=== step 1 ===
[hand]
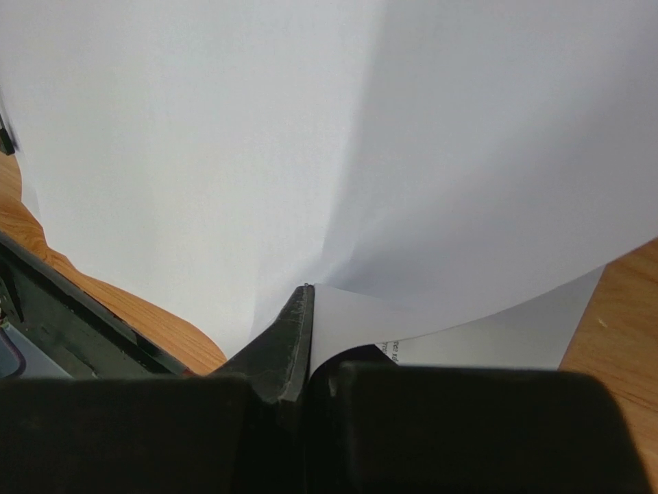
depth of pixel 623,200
10.8 cm
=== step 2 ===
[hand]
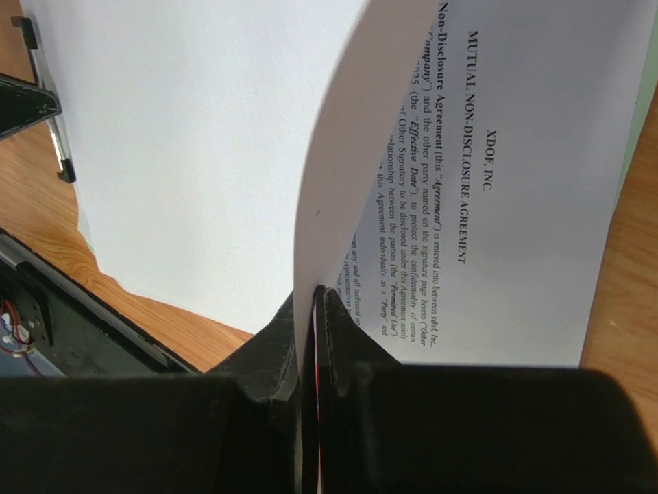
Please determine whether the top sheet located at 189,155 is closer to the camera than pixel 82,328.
Yep
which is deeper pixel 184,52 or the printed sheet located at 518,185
Pixel 184,52
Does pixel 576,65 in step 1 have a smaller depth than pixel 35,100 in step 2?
Yep
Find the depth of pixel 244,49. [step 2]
17.8 cm
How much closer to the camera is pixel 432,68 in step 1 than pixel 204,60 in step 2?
7.4 cm
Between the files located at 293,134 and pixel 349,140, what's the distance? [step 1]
2.3 cm
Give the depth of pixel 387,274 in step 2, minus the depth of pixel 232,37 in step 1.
4.0 cm
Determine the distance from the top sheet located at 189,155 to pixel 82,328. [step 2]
26.6 cm
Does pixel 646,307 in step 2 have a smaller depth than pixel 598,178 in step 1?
Nope
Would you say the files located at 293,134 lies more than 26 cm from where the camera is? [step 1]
Nope
